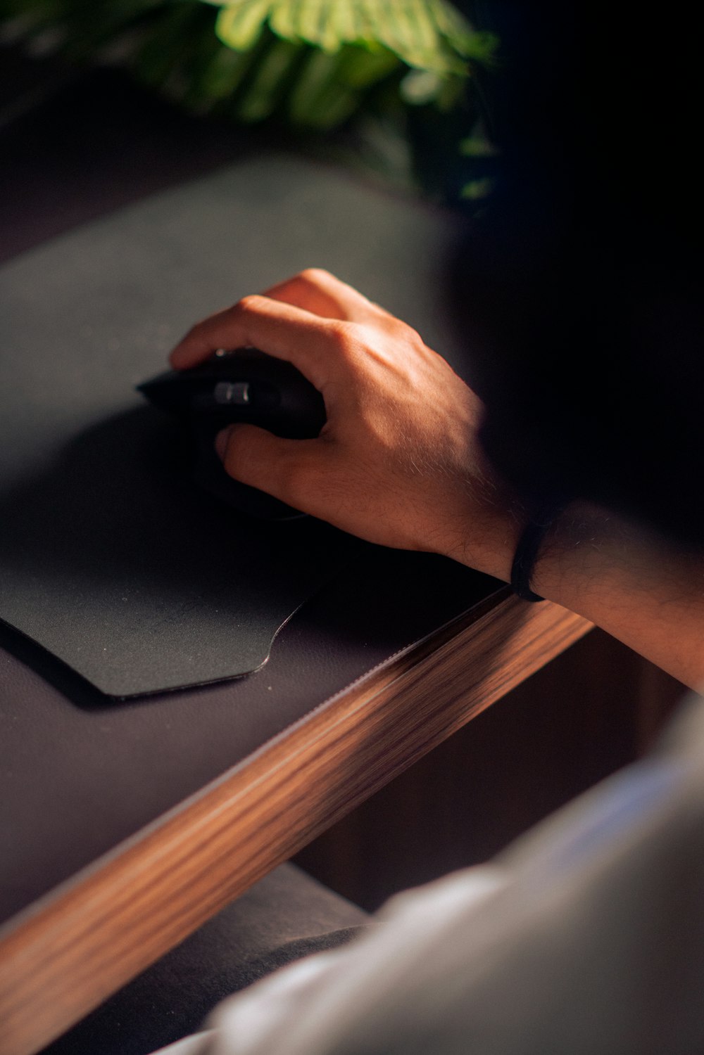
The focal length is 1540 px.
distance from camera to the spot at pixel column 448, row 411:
77.0 cm
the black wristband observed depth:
72.8 cm
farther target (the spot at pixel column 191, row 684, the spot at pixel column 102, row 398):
the spot at pixel column 102, row 398
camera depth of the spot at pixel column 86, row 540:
73.3 cm
